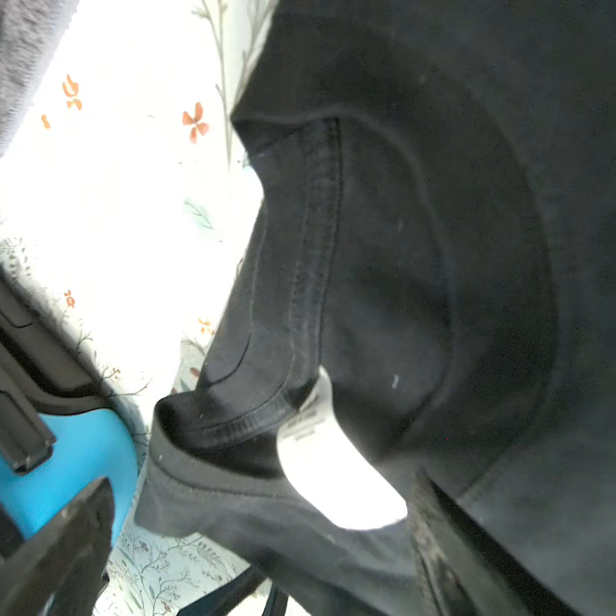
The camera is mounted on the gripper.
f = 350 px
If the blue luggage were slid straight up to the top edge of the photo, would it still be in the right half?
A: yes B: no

B: no

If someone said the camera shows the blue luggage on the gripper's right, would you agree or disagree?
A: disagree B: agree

A: disagree

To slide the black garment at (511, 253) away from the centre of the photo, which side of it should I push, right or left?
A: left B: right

A: left

